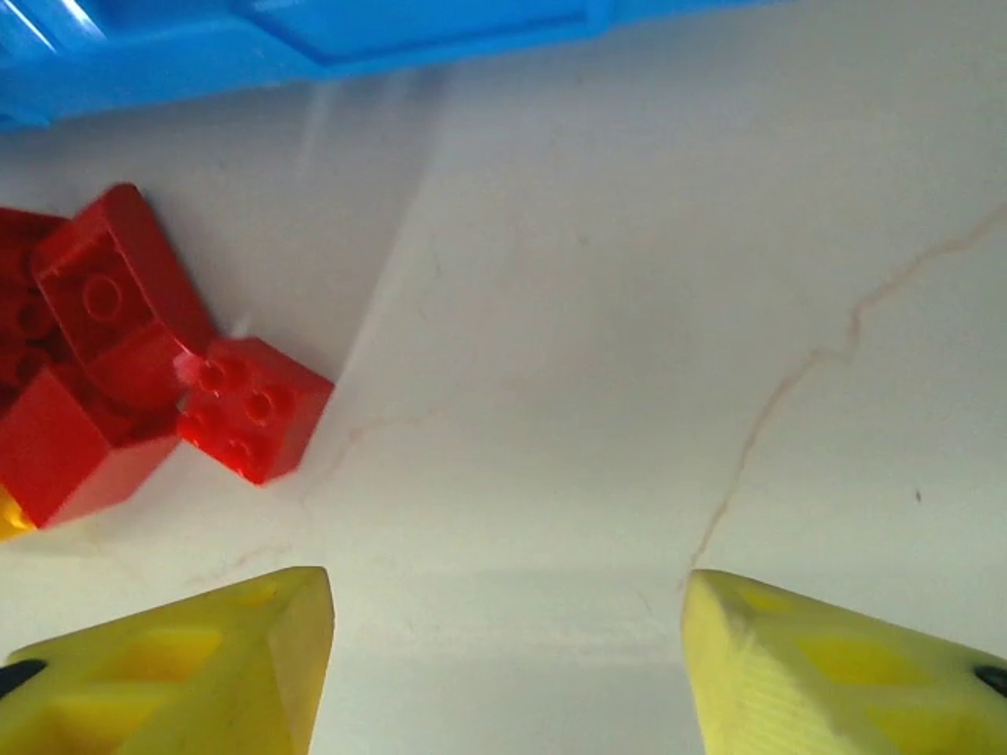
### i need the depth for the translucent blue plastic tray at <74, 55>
About 13.3 centimeters.

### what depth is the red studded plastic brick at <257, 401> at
About 16.7 centimeters.

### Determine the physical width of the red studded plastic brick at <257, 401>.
About 3.5 centimeters.

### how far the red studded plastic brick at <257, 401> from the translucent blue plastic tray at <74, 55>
About 8.8 centimeters.

